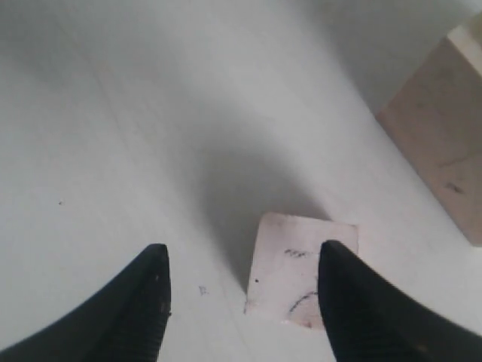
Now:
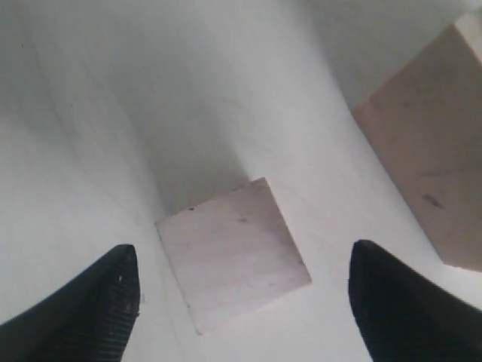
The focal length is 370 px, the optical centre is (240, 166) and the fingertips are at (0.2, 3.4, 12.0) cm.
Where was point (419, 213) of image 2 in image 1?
[445, 202]
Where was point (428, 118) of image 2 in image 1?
[439, 115]
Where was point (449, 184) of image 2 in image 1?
[466, 170]
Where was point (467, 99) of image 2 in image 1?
[467, 96]
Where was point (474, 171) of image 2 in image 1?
out of view
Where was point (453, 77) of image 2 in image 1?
[453, 79]
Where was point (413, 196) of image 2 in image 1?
[437, 186]
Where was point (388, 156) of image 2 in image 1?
[411, 152]
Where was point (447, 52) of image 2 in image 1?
[445, 59]
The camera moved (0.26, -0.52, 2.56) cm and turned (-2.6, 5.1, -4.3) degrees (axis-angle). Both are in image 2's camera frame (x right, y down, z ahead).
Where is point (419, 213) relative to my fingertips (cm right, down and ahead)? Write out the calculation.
In image 1: (445, 202)
Lens distortion: small, but the shift is too small to rely on once the turn is undone
Depth by eye ≈ 16.0 cm
Right of the camera = (x − centre x) × depth / focal length = (419 − 240) × 16.0 / 370 = 7.7 cm
Down from the camera = (y − centre y) × depth / focal length = (213 − 166) × 16.0 / 370 = 2.0 cm
Offset = (right, down, depth) − fingertips = (7.7, 2.0, 16.0) − (0.2, 3.4, 12.0) = (7.5, -1.4, 4.0) cm
Between the fingers? no
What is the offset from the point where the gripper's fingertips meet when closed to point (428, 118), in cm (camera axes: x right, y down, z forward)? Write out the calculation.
In image 1: (439, 115)
Lens distortion: small
Without the rotation = (439, 115) rotated by (2.6, -5.1, 4.3) degrees = (403, 114)
Shift in x = 403 − 428 = -25 px
Pixels from centre = 403 − 240 = 163 px
Depth = (focal length × move right − pixels from centre × move ahead) / shift = (370 × 0.26 − 163 × 2.56) / (-25) = (96.2 − 417.28) / (-25) = -321.08 / (-25) = 12.8 cm
Right of the camera = (x − centre x) × depth / focal length = (428 − 240) × 12.8 / 370 = 6.5 cm
Down from the camera = (y − centre y) × depth / focal length = (118 − 166) × 12.8 / 370 = -1.7 cm
Offset = (right, down, depth) − fingertips = (6.5, -1.7, 12.8) − (0.2, 3.4, 12.0) = (6.3, -5.1, 0.8) cm
Between the fingers? no
